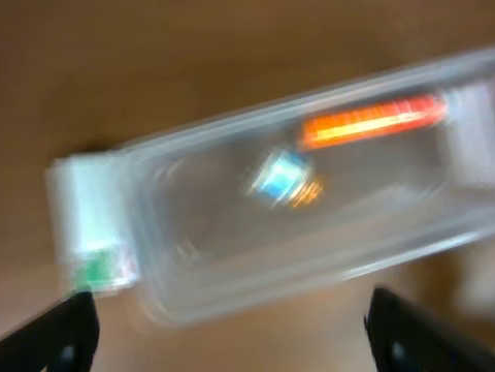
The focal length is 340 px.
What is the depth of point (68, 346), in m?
0.08
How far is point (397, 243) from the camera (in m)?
0.35
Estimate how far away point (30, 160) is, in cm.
32.7
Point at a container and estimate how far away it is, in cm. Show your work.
Pixel: (304, 191)
Endpoints: (316, 92), (367, 271)
Size in pixels = √((367 − 316)² + (271 − 92)²) = 186 px
True size ≈ 19.1 cm
Distance = focal length × true size ÷ size in pixels = 340 × 19.1 ÷ 186 = 34.9 cm
